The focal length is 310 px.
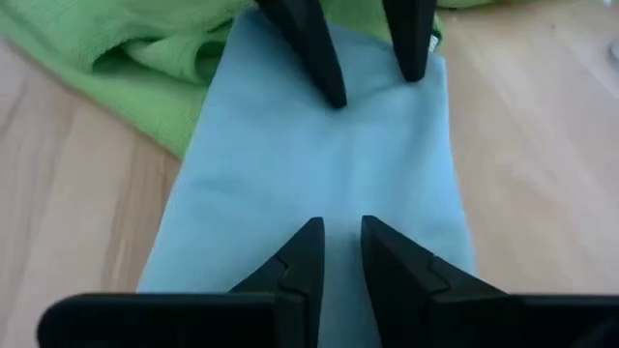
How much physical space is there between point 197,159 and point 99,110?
2.29 inches

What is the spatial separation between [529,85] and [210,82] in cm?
17.7

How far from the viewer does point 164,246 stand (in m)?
0.104

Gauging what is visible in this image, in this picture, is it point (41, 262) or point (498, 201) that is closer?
point (41, 262)

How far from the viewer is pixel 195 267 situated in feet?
0.336

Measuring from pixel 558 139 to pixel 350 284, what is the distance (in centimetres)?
13.7

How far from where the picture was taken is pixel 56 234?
4.29 inches

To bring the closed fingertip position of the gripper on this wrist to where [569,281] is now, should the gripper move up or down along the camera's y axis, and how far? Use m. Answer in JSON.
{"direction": "down", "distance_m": 0.022}

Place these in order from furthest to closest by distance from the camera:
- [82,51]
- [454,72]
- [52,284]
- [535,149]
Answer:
1. [454,72]
2. [535,149]
3. [82,51]
4. [52,284]

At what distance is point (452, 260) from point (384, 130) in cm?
6.1

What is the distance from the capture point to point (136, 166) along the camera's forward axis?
126 mm

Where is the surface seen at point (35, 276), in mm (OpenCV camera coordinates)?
(-91, 33, 102)

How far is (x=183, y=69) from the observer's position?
0.132m

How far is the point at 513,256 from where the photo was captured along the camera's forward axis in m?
0.122

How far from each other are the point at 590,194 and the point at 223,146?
0.166 meters

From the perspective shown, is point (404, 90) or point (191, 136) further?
point (404, 90)

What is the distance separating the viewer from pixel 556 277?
11.9cm

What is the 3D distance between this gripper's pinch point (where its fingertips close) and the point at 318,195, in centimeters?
1.8

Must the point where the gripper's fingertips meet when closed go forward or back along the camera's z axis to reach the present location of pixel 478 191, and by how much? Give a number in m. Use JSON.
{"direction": "forward", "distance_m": 0.027}

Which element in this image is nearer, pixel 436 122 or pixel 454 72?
pixel 436 122

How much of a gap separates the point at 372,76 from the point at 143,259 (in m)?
0.129

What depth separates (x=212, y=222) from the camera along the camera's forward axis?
0.363 feet

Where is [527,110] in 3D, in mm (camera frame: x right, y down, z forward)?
(118, -35, 168)

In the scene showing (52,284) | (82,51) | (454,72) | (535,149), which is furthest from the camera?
(454,72)

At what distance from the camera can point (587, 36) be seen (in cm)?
21.3

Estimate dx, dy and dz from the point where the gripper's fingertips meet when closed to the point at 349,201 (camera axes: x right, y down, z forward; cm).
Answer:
(0.5, -0.9, 1.3)

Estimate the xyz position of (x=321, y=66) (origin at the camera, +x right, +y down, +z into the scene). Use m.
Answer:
(0.005, -0.047, 0.133)
